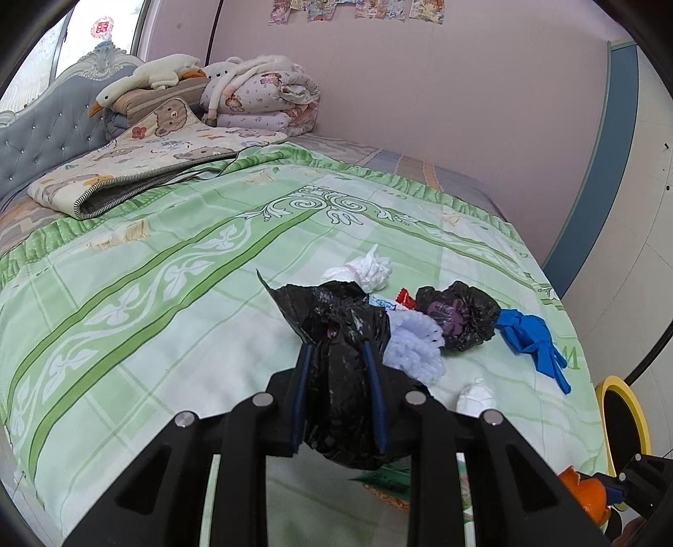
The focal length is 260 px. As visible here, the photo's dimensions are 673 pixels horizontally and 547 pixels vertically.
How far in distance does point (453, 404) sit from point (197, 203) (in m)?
0.483

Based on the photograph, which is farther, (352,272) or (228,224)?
(228,224)

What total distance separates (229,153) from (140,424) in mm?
744

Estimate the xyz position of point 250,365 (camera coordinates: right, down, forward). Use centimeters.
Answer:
(-6.7, 6.1, 18.8)

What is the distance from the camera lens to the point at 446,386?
202 mm

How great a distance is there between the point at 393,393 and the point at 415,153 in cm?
165.5

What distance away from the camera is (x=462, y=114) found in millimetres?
1148

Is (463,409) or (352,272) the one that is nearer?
(463,409)

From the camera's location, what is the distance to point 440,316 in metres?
0.216

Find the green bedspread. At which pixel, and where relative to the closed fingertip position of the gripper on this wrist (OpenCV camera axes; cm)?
(147, 295), offset (-19.6, -2.6, 8.5)

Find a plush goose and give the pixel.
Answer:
[147, 80]

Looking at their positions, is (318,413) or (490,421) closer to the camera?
(490,421)

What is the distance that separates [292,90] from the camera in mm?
1062

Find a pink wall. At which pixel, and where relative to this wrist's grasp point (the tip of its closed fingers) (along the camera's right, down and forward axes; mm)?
(463, 105), offset (747, -1104, 984)

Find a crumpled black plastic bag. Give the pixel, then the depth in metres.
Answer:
(341, 337), 0.129 metres

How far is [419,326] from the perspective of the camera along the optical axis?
0.178m

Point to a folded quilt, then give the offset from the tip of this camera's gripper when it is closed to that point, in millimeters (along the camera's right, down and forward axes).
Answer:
(139, 168), offset (-461, -309, 293)

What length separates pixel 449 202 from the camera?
703 mm

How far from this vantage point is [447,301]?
0.726 feet

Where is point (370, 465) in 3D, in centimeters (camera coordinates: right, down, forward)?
(1.4, 7.6, 9.0)

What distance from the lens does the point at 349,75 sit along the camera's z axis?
1245 mm

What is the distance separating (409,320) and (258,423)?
5.30 inches
